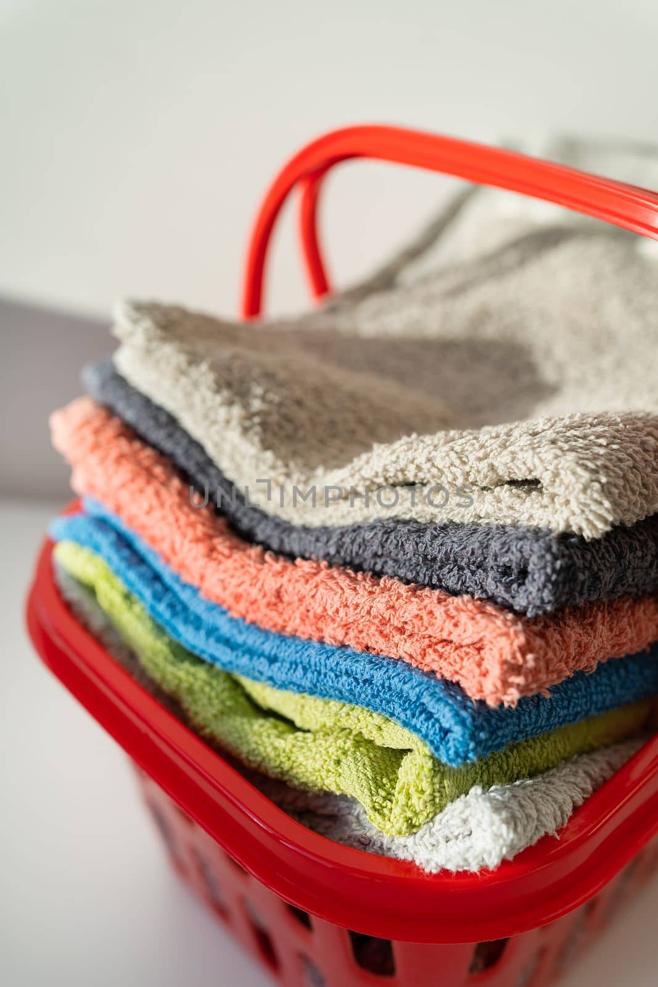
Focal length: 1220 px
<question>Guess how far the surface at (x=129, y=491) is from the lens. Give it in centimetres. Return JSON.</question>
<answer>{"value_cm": 40.8}</answer>
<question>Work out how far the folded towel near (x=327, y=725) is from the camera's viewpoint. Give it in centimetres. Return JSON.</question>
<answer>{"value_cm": 35.7}</answer>
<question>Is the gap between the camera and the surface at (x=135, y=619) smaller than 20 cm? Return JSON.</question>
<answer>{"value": false}</answer>
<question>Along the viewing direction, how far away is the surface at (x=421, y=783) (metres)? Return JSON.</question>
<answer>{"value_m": 0.328}</answer>
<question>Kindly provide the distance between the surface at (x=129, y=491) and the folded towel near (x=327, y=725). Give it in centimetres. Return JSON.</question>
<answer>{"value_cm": 10.8}</answer>
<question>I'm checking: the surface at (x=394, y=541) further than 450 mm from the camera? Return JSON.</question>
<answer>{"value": false}</answer>
